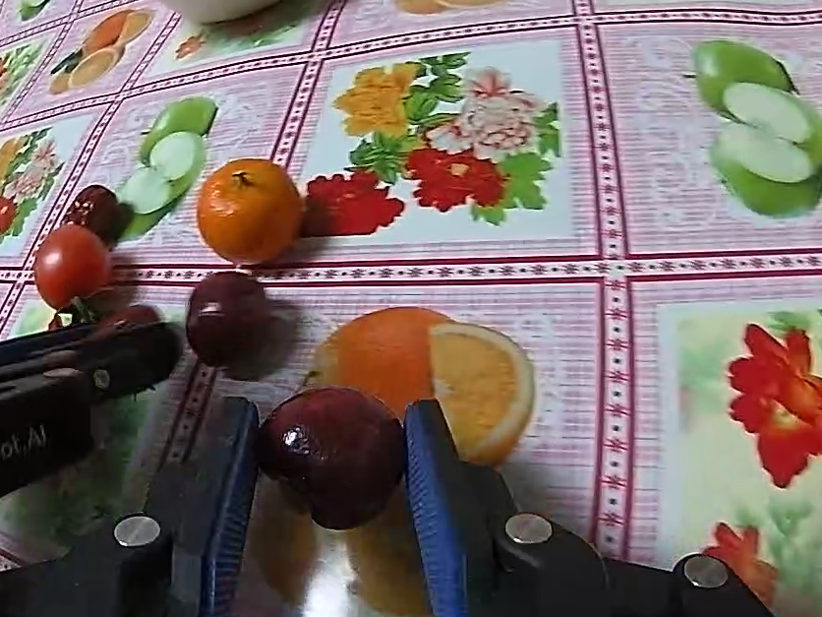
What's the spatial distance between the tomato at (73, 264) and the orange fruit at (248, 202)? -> The distance is about 7.3 centimetres.
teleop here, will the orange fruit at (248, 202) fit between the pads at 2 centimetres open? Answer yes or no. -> no
